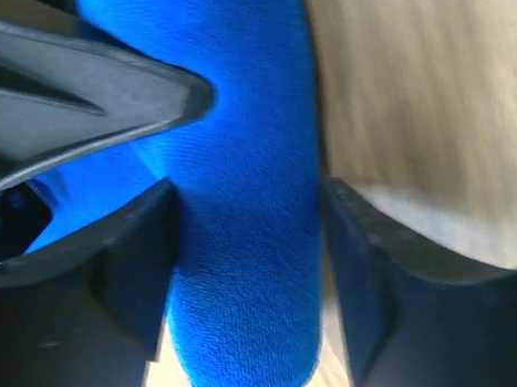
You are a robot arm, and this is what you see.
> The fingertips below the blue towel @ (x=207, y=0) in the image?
Yes.
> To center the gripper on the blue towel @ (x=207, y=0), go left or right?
Left.
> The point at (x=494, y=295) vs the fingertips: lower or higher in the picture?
Lower.
